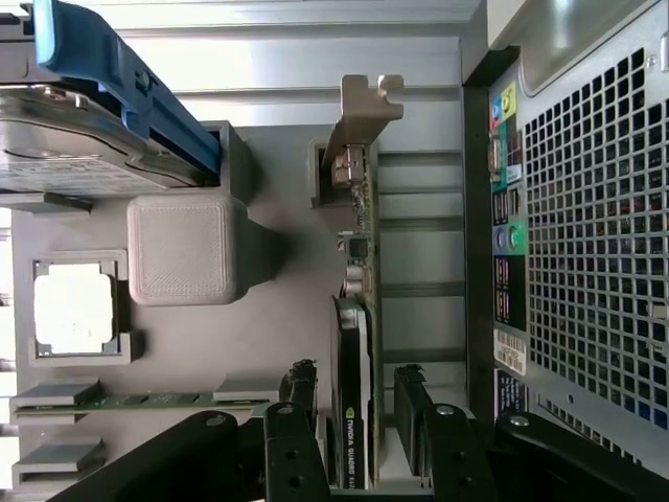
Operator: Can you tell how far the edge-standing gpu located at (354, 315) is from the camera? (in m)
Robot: 0.171 metres.
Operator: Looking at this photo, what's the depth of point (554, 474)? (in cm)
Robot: Depth: 8.7 centimetres.
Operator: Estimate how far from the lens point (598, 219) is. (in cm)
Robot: Roughly 14.1 centimetres from the viewpoint.
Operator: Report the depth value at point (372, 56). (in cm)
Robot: I'd say 24.8 centimetres.
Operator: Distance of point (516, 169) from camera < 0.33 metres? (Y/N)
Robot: Y
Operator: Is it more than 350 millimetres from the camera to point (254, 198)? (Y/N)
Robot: N
